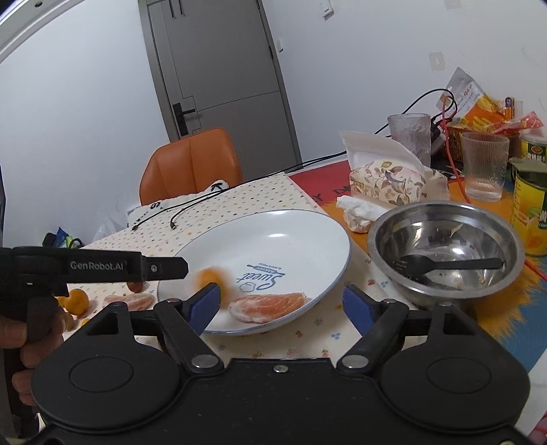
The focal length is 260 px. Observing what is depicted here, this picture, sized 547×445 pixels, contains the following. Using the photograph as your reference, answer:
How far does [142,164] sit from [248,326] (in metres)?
1.777

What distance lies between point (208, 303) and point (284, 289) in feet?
0.482

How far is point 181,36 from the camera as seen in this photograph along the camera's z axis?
136.8 centimetres

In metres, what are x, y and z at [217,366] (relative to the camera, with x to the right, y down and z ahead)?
(-0.014, 0.035, 0.054)

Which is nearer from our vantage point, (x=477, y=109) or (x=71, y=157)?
(x=477, y=109)

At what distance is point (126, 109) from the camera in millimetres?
1462

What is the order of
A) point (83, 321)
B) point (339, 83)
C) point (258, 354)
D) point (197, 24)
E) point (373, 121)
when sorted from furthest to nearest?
point (197, 24) > point (339, 83) > point (373, 121) > point (83, 321) > point (258, 354)

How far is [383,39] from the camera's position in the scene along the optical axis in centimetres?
65.3

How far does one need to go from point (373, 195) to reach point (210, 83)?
163.8 centimetres

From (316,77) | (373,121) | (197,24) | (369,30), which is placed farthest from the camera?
(197,24)

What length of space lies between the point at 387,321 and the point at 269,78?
191.6 centimetres

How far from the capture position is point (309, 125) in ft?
5.087

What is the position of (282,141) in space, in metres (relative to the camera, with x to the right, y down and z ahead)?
(0.067, -0.607, 1.854)

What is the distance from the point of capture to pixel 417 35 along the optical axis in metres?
0.514

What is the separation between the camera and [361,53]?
0.794 meters

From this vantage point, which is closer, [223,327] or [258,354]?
[258,354]

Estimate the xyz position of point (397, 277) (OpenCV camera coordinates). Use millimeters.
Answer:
(89, 40, 166)

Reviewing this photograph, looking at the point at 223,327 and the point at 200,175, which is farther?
the point at 200,175

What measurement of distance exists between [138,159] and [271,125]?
1.006 m

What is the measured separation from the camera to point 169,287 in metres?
0.253

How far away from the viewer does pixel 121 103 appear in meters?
1.437

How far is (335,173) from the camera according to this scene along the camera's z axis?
568 mm

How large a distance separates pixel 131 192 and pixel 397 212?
6.141 feet
